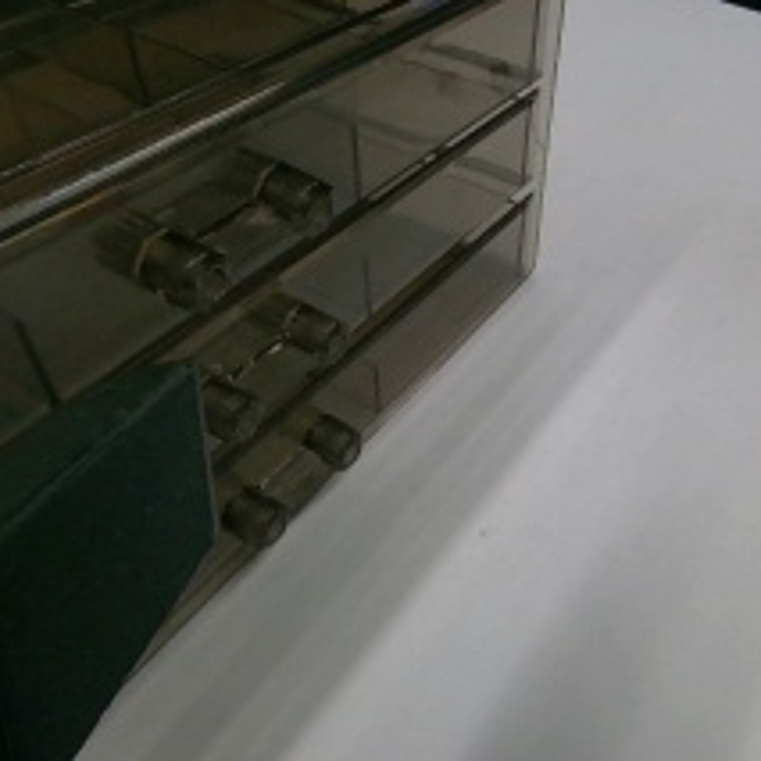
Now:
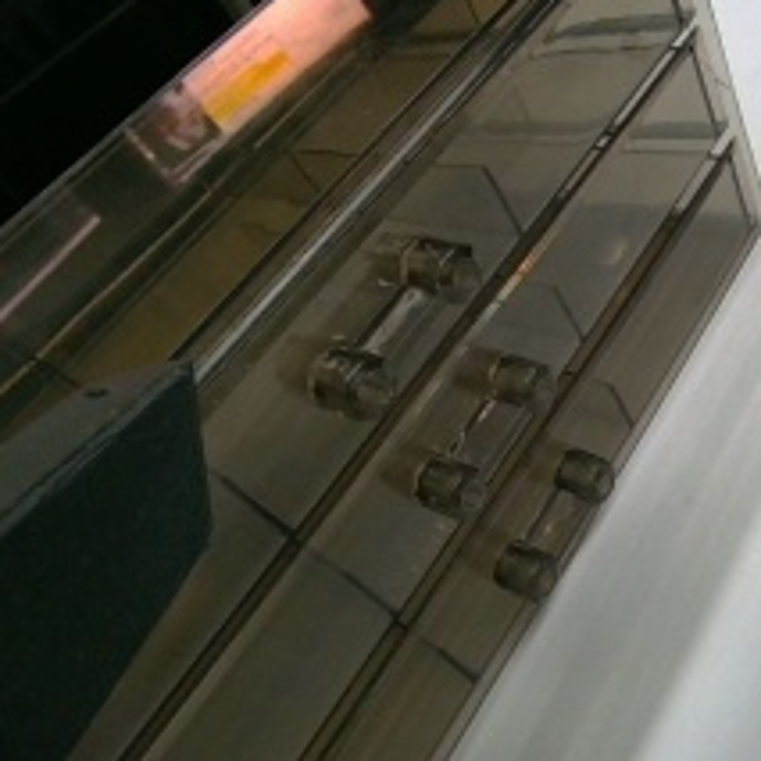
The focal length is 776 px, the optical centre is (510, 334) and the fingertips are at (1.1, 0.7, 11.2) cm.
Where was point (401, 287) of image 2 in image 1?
[249, 202]
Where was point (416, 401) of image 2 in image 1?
[217, 318]
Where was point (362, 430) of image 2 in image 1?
[175, 318]
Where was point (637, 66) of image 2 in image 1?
[480, 102]
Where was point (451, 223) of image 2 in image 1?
[310, 163]
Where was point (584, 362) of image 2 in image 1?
[361, 339]
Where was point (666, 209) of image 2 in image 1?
[457, 236]
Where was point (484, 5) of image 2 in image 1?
out of view
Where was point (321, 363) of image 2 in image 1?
[155, 242]
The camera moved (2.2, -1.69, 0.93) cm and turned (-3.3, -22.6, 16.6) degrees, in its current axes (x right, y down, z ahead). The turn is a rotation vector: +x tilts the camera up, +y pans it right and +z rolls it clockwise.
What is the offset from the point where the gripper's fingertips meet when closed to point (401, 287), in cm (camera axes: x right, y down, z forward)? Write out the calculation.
Match in image 1: (249, 202)
Lens distortion: small
Without the rotation = (249, 202) rotated by (3.3, 22.6, -16.6) degrees = (528, 198)
Disparity in x = 528 - 401 = 127 px
Pixels from centre = 528 - 510 = 18 px
Depth = (focal length × move right - pixels from centre × move ahead) / disparity = (776 × 2.2 - 18 × 0.93) / 127 = (1707.2 - 16.74) / 127 = 1690.46 / 127 = 13.3 cm
Right of the camera = (x - centre x) × depth / focal length = (401 - 510) × 13.3 / 776 = -1.9 cm
Down from the camera = (y - centre y) × depth / focal length = (287 - 334) × 13.3 / 776 = -0.8 cm
Offset = (right, down, depth) - fingertips = (-1.9, -0.8, 13.3) - (1.1, 0.7, 11.2) = (-3.0, -1.5, 2.1) cm
Is that point where the fingertips would close? no
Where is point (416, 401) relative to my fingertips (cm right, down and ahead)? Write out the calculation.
Match in image 1: (217, 318)
Lens distortion: small
Without the rotation = (217, 318) rotated by (3.3, 22.6, -16.6) degrees = (533, 312)
Disparity in x = 533 - 416 = 117 px
Pixels from centre = 533 - 510 = 23 px
Depth = (focal length × move right - pixels from centre × move ahead) / disparity = (776 × 2.2 - 23 × 0.93) / 117 = (1707.2 - 21.39) / 117 = 1685.81 / 117 = 14.4 cm
Right of the camera = (x - centre x) × depth / focal length = (416 - 510) × 14.4 / 776 = -1.7 cm
Down from the camera = (y - centre y) × depth / focal length = (401 - 334) × 14.4 / 776 = 1.2 cm
Offset = (right, down, depth) - fingertips = (-1.7, 1.2, 14.4) - (1.1, 0.7, 11.2) = (-2.8, 0.5, 3.2) cm
Is that point where the fingertips would close? no
